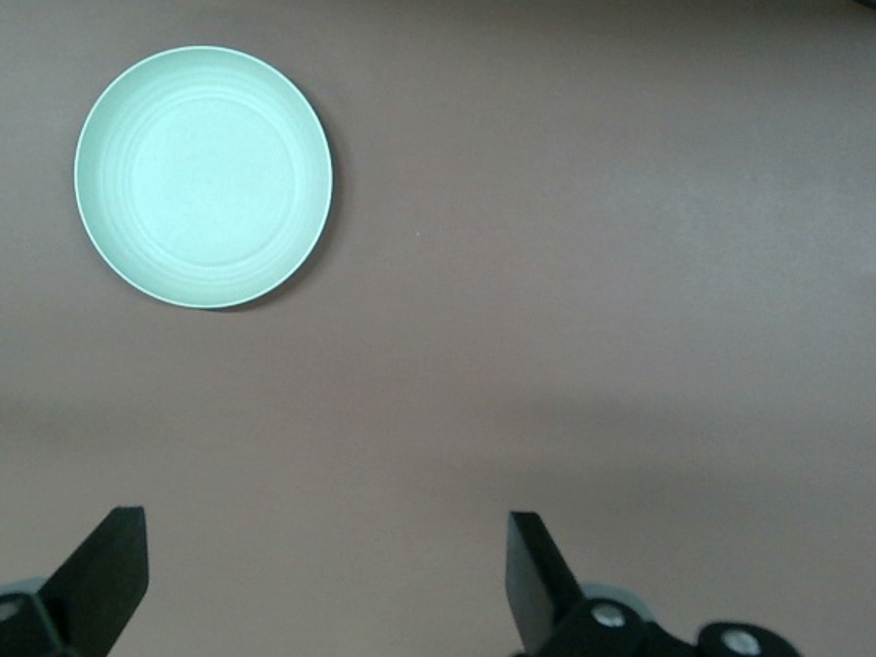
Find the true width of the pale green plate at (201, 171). about 22.7 centimeters
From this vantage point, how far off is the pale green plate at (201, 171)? about 55.3 centimeters
